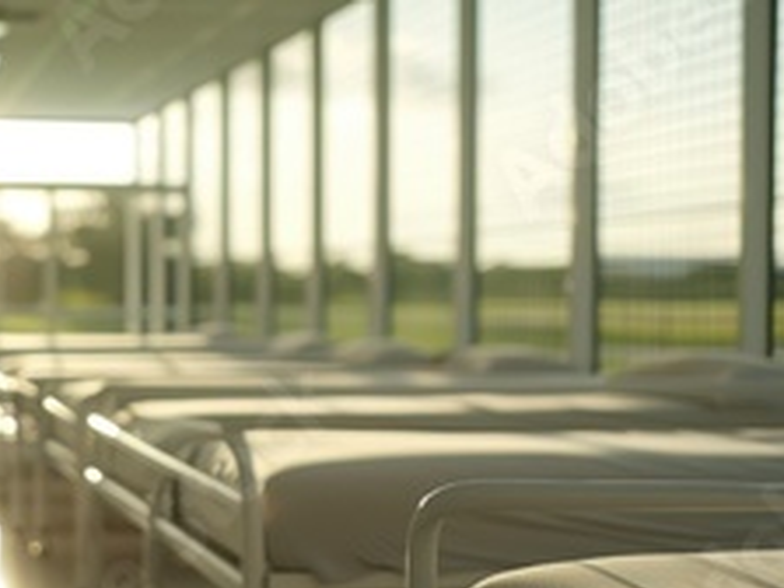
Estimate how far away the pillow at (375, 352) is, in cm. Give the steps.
Edges: (332, 353), (426, 353)
True size ~ 39.0 cm
Apparent size = 426 - 332 = 94 px
Focal length ~ 1810 px
Depth = focal length * true size / apparent size = 1810 * 39.0 / 94 = 751.0 cm
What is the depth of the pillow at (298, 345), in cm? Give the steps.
Edges: (267, 345), (330, 343)
True size ~ 29.7 cm
Apparent size = sqrt((330 - 267)**2 + (345 - 343)**2) = 63 px
Depth = focal length * true size / apparent size = 1810 * 29.7 / 63 = 853.3 cm
